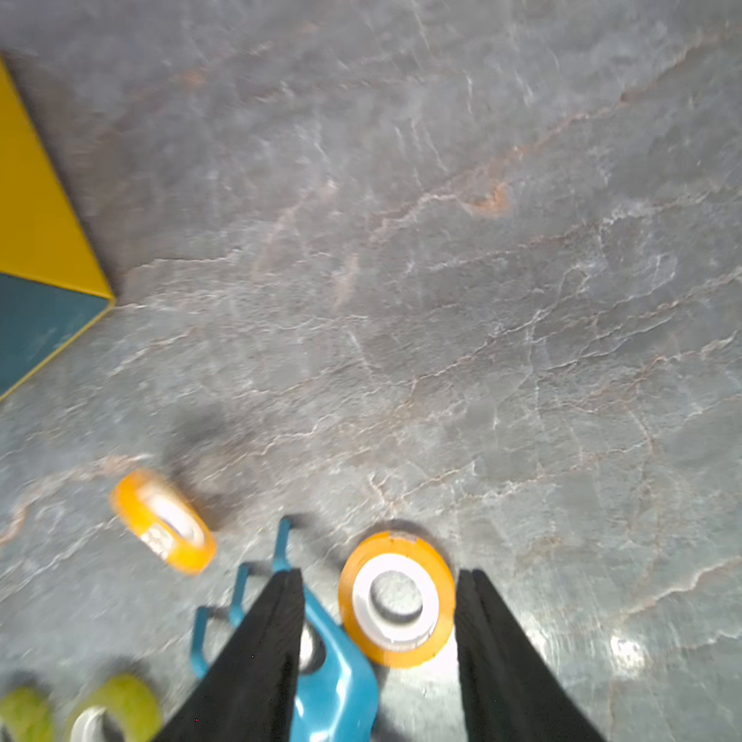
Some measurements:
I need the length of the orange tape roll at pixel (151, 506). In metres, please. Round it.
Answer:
Measured end to end, the orange tape roll at pixel (151, 506) is approximately 0.05 metres.
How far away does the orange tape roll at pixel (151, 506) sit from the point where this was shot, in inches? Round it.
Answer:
Seen from the camera, the orange tape roll at pixel (151, 506) lies at a depth of 7 inches.
